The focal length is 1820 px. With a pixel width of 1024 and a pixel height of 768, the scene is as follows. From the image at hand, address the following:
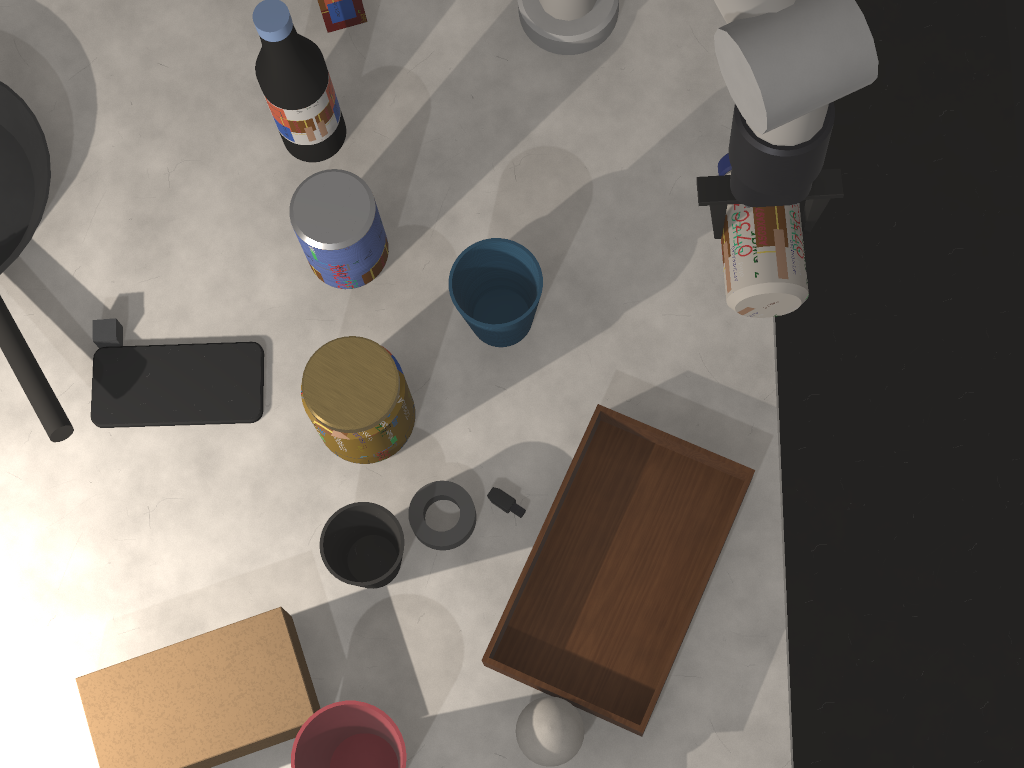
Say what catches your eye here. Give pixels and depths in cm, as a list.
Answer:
- phone [177,385]: 161.8 cm
- block [107,333]: 161.8 cm

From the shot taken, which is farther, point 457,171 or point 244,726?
point 457,171

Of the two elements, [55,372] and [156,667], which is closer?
[156,667]

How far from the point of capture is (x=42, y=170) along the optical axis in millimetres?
1658

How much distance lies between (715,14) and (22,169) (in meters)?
0.661

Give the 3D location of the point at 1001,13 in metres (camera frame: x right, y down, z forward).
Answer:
(0.658, -0.498, 2.446)

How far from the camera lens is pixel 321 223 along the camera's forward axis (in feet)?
5.070

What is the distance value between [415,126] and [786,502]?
82.7cm

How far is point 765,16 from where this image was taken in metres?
1.120

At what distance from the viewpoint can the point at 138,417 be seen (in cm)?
161.2

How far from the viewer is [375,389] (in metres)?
1.499

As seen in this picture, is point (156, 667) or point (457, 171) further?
point (457, 171)

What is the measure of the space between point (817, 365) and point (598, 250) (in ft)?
2.471

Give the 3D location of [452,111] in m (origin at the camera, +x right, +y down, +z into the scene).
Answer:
(-0.055, -0.253, 1.688)

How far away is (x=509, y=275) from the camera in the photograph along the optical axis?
160.5 cm

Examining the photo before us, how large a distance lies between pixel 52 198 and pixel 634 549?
0.628m

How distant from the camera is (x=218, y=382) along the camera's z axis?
161.7 centimetres

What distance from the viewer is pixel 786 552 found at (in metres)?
2.258
